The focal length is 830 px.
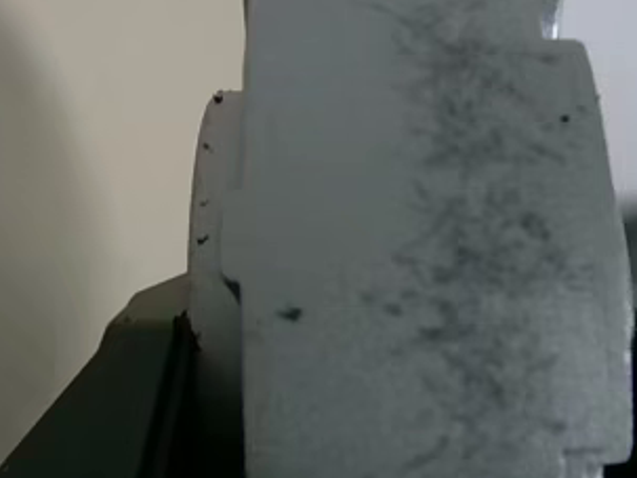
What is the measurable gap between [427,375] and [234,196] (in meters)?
0.021

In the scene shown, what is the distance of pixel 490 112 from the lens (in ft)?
0.233

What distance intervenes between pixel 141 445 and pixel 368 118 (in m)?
0.032

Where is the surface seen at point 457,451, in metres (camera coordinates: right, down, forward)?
(0.010, 0.016, 0.062)

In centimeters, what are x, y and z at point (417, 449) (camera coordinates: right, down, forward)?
(0.7, 1.6, 6.2)

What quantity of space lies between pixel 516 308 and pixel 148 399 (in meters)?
0.030

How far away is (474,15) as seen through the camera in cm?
7.5

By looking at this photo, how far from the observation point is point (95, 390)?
7.0 cm

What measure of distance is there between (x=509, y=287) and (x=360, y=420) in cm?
1.6

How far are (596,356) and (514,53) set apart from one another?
0.028 m

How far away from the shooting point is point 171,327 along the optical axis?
0.249 feet

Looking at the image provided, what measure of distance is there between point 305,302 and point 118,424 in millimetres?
18

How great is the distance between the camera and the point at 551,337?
0.209 feet

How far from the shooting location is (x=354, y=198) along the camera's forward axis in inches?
2.66

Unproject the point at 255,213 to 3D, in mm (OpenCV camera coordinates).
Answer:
(-5, -2, 67)

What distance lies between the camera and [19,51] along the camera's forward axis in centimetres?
17.2

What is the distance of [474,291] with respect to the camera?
2.55 inches

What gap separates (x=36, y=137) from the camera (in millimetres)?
171
